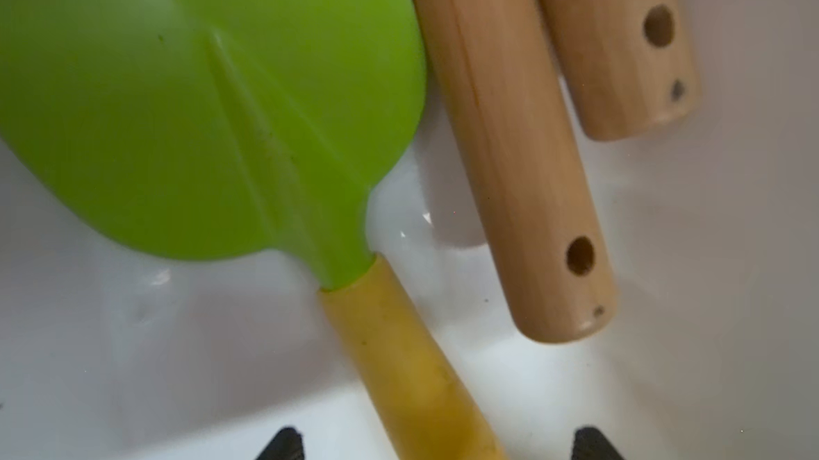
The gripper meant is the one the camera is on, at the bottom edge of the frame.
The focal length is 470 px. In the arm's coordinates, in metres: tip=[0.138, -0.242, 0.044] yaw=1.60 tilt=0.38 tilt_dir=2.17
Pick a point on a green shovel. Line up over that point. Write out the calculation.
Green shovel: at (142, 23)
Spot straight below the gripper: (426, 435)
Gap right in the image ≈ -0.046 m
Gap up in the image ≈ 0.079 m
Image right, in the arm's axes = (cos(yaw), sin(yaw)) = (cos(1.60), sin(1.60)) = (-0.029, 1.000)
Image up, in the arm's axes = (-sin(yaw), cos(yaw)) = (-1.000, -0.029)
Move = gap right × image right + gap up × image up = -0.046 × (-0.029, 1.000) + 0.079 × (-1.000, -0.029) = (-0.078, -0.048) m
Goal = tip + move = (0.138, -0.242) + (-0.078, -0.048) = (0.060, -0.290) m
Length of the move = √((-0.078)² + (-0.048)²) = 0.092 m
Already lined up (within 0.02 m)? 0.092 ≥ 0.02, so no
